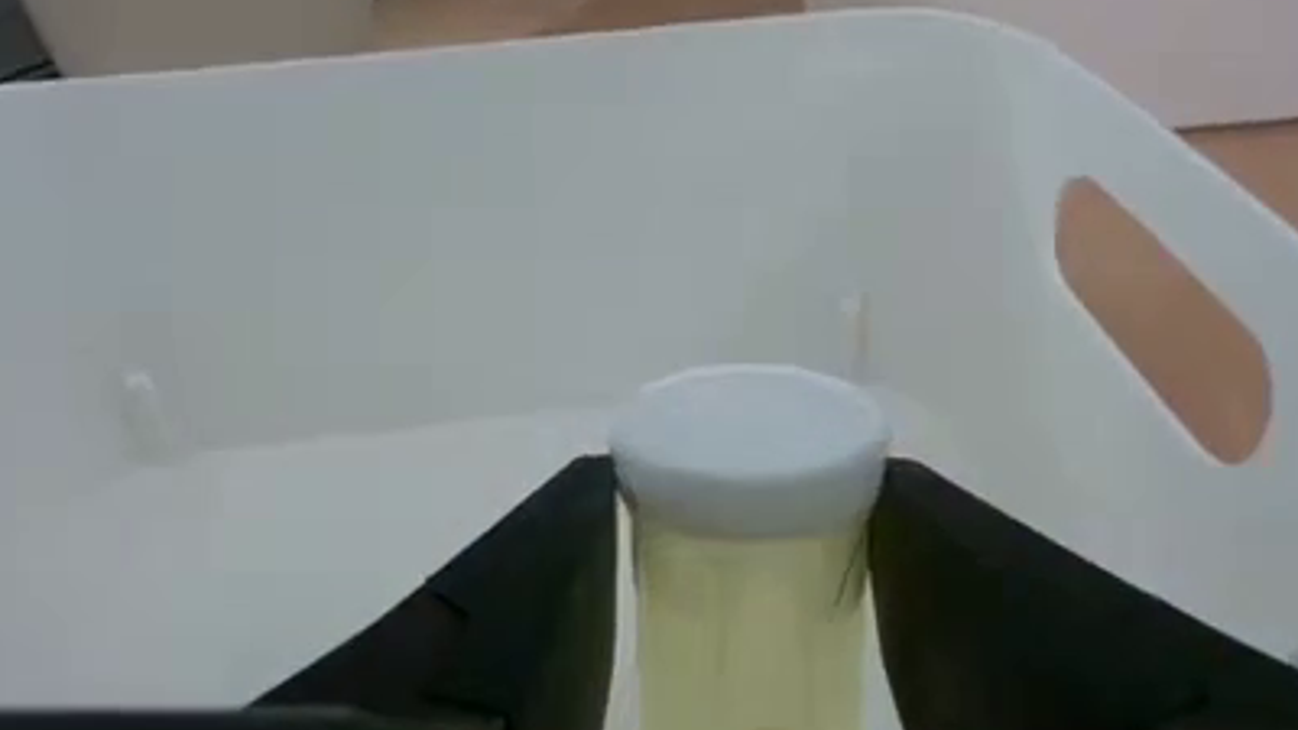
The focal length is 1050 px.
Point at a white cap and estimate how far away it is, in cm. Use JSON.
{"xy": [751, 442], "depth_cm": 9.6}
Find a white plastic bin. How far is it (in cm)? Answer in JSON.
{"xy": [1228, 34], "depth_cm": 30.9}
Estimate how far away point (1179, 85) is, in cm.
31.9
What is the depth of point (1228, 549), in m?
0.135
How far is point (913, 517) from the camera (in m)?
0.092
